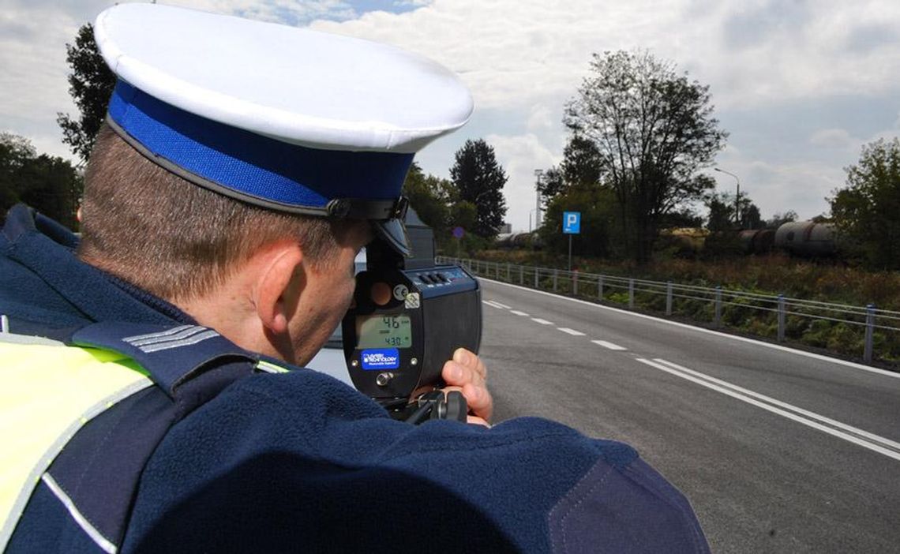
> Tell me how far into the scene the silver rank stripe at pixel [170, 338] sits, measured from the camera. Measure in mm.
773
> Please identify which of the blue cap band and the surface at [357, 327] is nearest the camera.
blue cap band
> the depth at the surface at [166, 221] in mm?
855
> Depth estimate for the surface at [250, 65], please. Measure in mm.
877
> Depth reading at the surface at [159, 259] in mm?
859
> In the actual world, the blue cap band at pixel [255, 159] is how far from the silver rank stripe at pixel [170, 338] in mm?
142
